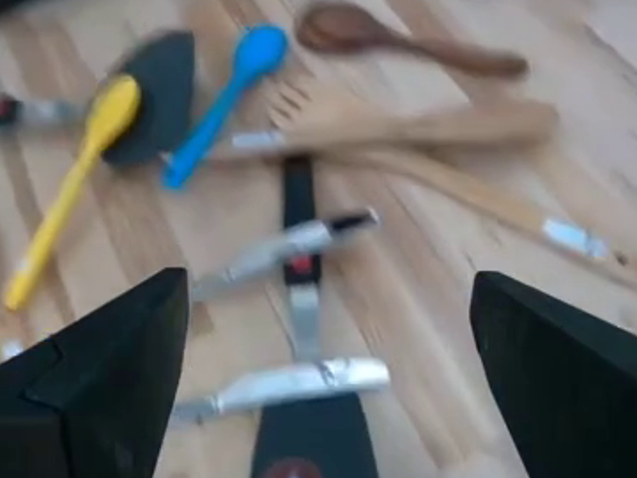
- Determine whether the blue spoon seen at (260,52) is within 28 in of the end-effector fingertips. Reply YES or NO.
- YES
